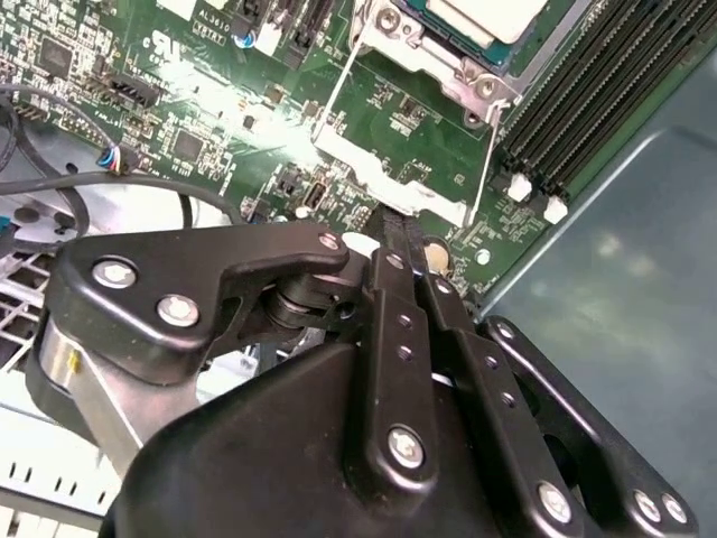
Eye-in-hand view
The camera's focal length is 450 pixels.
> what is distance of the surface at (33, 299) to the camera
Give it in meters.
The camera is 0.196 meters from the surface at (33, 299).
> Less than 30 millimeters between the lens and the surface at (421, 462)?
no
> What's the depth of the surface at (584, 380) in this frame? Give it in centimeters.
Looks like 15.9 centimeters.
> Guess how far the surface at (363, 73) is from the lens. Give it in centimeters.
The surface at (363, 73) sits about 17.7 centimeters away.
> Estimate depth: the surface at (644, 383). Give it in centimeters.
It's about 13.9 centimeters away.
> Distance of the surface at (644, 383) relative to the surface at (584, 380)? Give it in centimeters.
It's about 2.2 centimeters.
